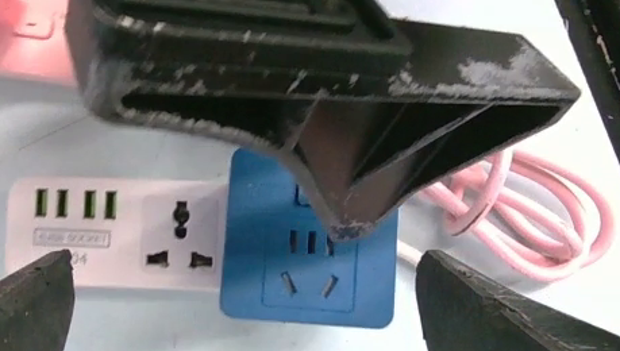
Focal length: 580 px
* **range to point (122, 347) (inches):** 11.0
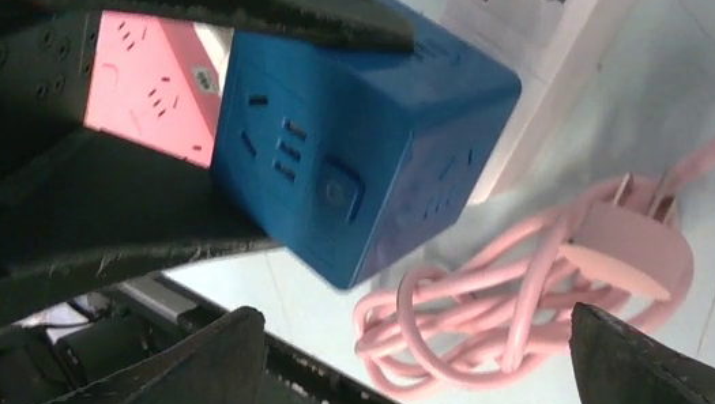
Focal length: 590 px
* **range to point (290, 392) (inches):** 15.8
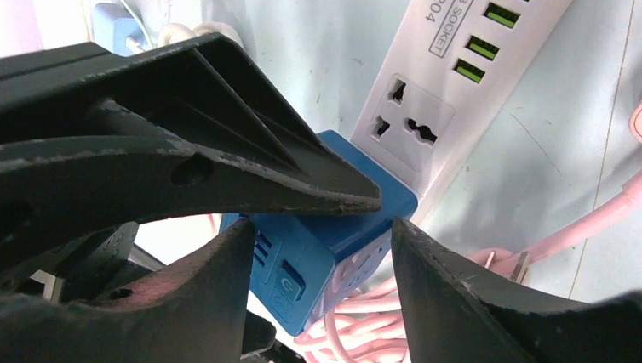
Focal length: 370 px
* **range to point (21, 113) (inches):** 2.5
